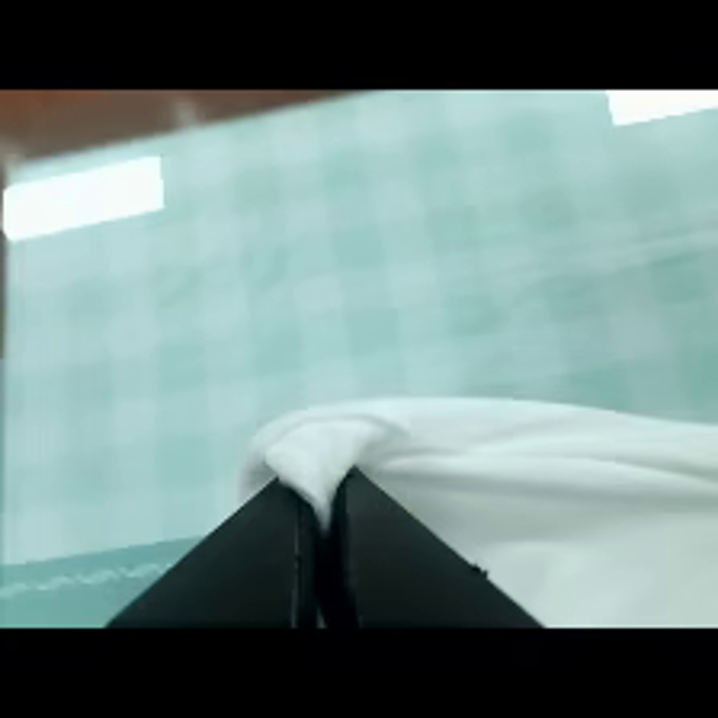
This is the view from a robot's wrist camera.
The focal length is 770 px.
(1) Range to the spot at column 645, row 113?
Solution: 598 mm.
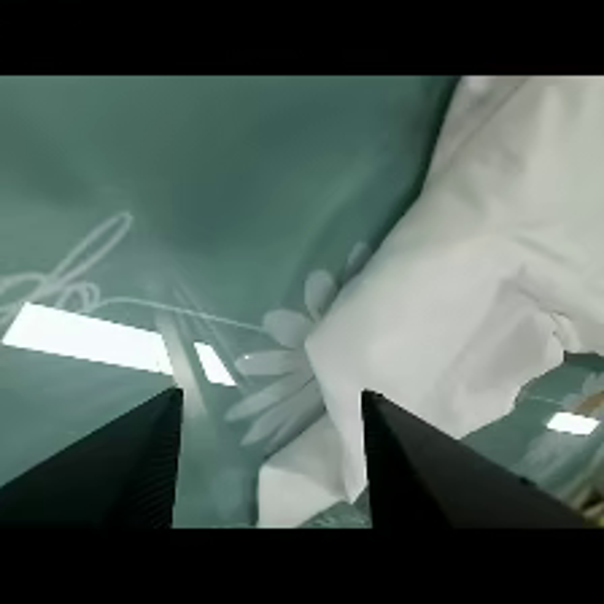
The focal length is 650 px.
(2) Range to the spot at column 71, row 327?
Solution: 198 mm.
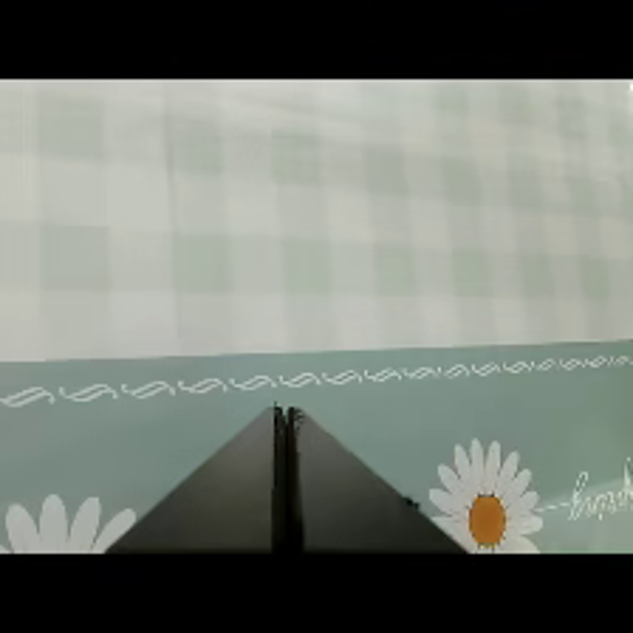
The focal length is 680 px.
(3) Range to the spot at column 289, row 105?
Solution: 472 mm.
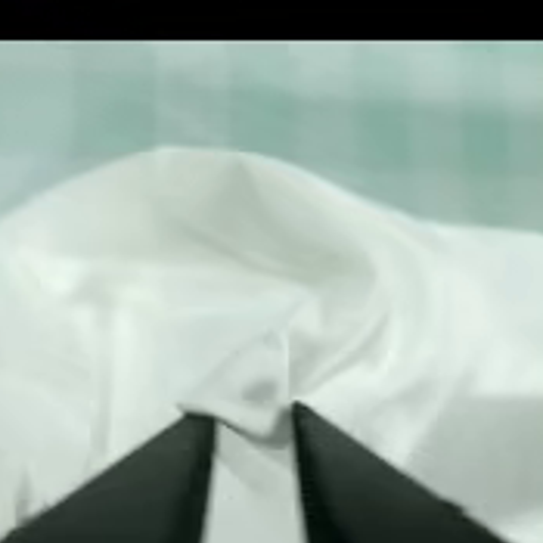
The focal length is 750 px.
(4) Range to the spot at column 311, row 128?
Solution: 379 mm.
